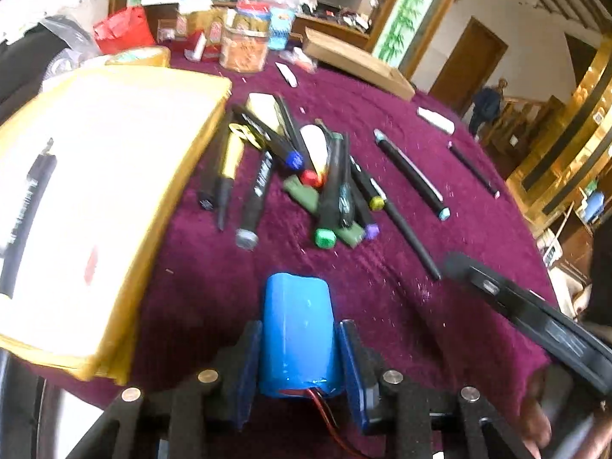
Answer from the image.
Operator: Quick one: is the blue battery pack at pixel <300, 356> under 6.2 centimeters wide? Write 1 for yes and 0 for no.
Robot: 1
